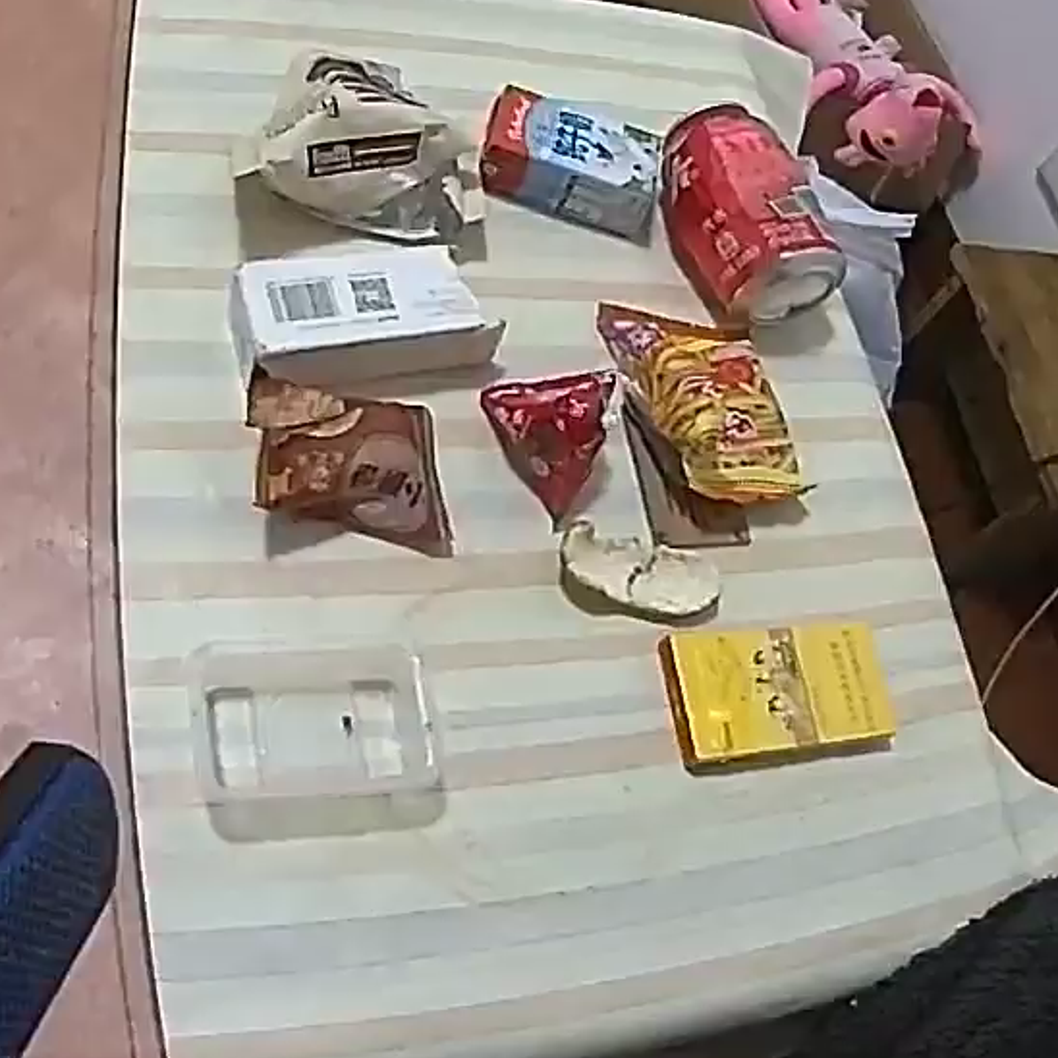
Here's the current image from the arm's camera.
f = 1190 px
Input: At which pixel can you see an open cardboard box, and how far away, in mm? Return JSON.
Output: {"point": null, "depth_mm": null}
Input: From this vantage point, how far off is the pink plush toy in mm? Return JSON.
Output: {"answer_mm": 1125}
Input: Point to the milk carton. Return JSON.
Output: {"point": [572, 155]}
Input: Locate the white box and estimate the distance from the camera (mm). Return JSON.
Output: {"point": [360, 319], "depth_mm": 489}
